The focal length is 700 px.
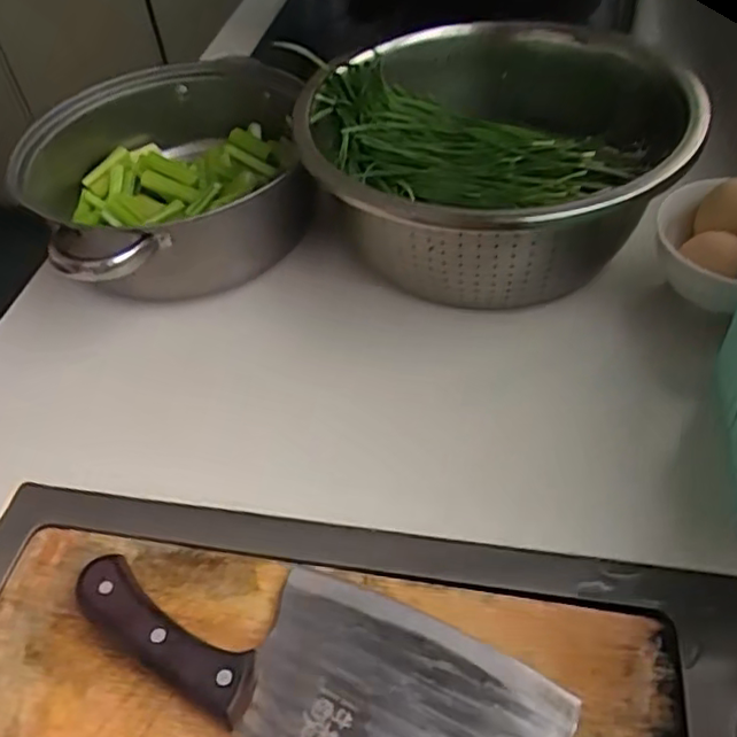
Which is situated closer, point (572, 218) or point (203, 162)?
point (572, 218)

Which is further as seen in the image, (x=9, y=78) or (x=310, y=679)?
(x=9, y=78)

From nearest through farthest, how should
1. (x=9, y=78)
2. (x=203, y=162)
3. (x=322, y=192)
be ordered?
(x=322, y=192) < (x=203, y=162) < (x=9, y=78)

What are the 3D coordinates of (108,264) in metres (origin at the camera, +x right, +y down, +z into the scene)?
(-0.168, -0.067, 0.452)

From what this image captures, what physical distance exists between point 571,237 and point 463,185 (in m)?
0.109

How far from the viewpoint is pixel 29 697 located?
0.351 m

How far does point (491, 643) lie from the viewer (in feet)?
1.142

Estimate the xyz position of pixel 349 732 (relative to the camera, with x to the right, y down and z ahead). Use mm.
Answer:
(-9, 166, 318)

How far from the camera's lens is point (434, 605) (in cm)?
36.3

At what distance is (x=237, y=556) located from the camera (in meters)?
0.388

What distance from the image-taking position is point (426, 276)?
465 mm

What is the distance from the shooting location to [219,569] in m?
0.381

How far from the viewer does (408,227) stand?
0.410m

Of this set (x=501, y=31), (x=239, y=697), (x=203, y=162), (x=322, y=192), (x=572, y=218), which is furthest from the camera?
(x=203, y=162)

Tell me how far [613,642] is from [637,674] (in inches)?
0.68

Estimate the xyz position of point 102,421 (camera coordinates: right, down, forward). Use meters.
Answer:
(-0.250, 0.050, 0.659)

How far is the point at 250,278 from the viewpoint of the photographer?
53.5 cm

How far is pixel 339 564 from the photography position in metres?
0.380

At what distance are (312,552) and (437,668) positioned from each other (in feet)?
0.300

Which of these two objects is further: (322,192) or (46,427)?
(46,427)

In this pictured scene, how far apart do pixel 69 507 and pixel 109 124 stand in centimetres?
42.1

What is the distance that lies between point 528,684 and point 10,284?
6.063 feet

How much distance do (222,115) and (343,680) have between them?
1.672 feet
